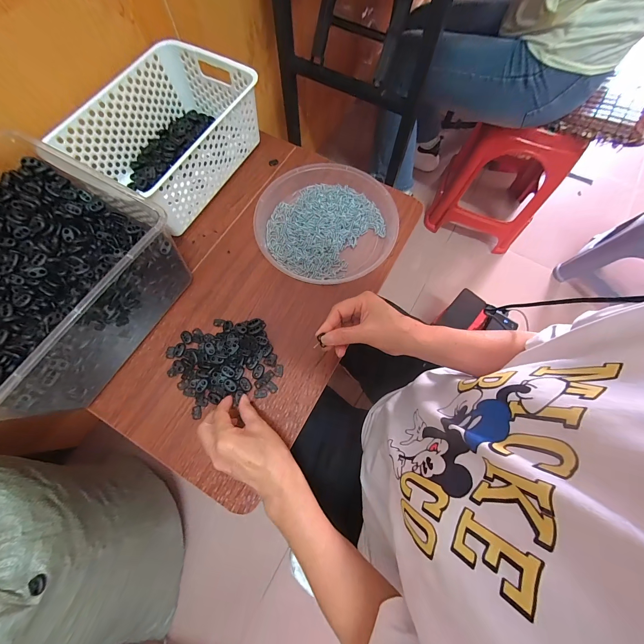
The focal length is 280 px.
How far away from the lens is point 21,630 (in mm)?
369

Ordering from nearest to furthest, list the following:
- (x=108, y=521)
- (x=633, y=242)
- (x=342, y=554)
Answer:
1. (x=342, y=554)
2. (x=108, y=521)
3. (x=633, y=242)

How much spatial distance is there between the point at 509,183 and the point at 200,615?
180.2cm

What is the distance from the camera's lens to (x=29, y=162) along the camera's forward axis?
40.3cm

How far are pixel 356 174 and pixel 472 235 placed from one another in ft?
2.653

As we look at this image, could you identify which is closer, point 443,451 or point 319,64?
point 443,451

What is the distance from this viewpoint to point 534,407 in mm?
224

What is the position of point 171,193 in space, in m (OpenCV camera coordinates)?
(-0.227, -0.195, 0.427)

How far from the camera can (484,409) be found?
0.871 feet

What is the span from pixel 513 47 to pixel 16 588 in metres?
1.350

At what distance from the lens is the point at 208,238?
1.633 feet

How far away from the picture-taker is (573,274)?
102.5 centimetres

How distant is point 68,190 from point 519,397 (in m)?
0.616

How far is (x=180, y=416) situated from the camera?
16.04 inches

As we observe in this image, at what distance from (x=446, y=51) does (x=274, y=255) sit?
71.2 centimetres

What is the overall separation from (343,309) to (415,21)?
0.924m

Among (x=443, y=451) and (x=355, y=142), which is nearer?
(x=443, y=451)

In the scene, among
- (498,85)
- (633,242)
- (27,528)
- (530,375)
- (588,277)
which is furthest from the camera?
(588,277)

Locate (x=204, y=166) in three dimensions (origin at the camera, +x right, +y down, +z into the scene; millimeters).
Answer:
(-194, -257, 465)

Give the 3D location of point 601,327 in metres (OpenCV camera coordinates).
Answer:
(0.245, 0.005, 0.247)

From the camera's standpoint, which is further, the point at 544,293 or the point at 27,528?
the point at 544,293

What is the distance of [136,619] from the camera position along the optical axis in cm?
61.0

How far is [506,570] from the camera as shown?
0.574 feet
